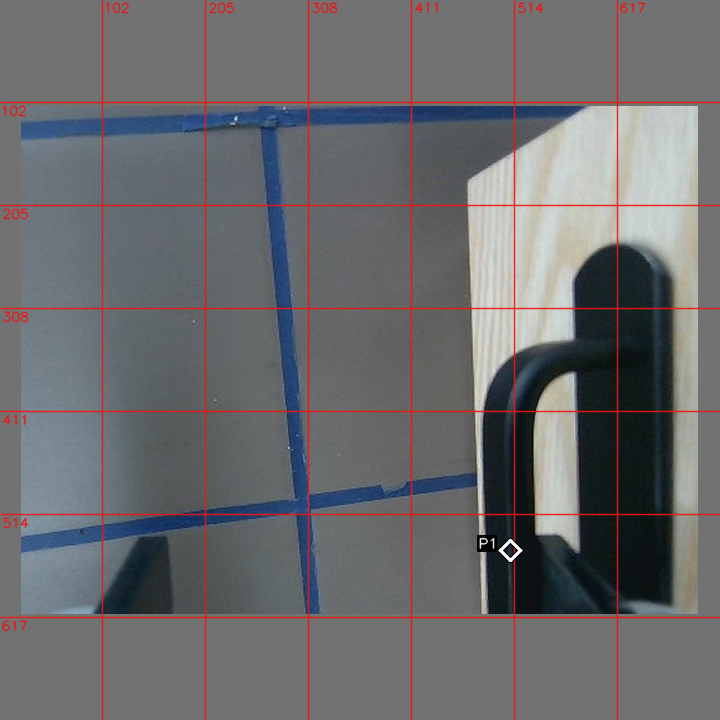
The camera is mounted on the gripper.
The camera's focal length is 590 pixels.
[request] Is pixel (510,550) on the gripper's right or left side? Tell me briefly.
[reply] With respect to the fingers, pixel (510,550) is located on the right.
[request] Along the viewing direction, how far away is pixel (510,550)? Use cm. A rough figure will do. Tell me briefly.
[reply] Measured from the camera, pixel (510,550) is 13 cm away.
